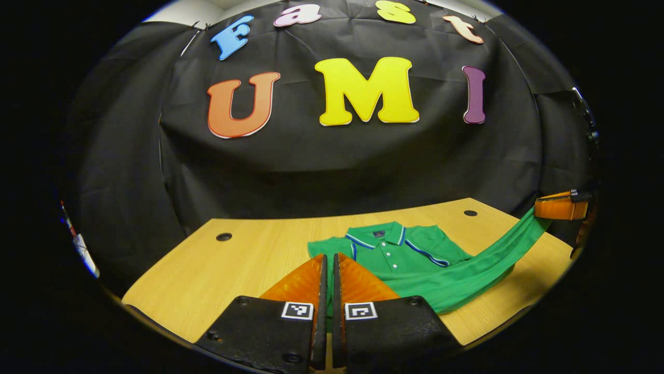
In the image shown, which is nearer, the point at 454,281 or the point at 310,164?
the point at 454,281

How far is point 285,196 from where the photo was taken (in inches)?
24.22

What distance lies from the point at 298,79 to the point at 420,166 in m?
0.617

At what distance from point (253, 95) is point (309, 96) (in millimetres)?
226

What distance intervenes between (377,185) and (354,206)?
0.127 meters

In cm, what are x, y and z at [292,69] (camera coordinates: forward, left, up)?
(48.7, 15.6, 54.4)

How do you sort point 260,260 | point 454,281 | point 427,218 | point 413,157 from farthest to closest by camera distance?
point 413,157 > point 427,218 > point 260,260 > point 454,281

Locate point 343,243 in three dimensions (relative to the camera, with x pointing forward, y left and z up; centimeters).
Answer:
(40.5, -3.2, -15.5)

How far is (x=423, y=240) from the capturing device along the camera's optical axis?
368mm

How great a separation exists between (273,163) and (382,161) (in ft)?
1.290

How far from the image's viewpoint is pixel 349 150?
0.566 m

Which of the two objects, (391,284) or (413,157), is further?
(413,157)

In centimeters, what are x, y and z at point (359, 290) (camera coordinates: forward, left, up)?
(9.2, -1.9, -7.7)

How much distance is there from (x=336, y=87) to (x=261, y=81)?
1.008 ft

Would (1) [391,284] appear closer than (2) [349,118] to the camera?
Yes

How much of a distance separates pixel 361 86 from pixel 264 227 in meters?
0.652

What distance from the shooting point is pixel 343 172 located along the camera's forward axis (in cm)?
58.9

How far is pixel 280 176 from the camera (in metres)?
0.587

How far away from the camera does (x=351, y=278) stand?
10.9 centimetres

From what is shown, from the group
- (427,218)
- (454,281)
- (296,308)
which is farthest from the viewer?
(427,218)

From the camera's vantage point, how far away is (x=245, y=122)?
1.697ft

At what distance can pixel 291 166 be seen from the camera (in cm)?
57.3

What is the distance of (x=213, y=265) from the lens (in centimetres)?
29.2
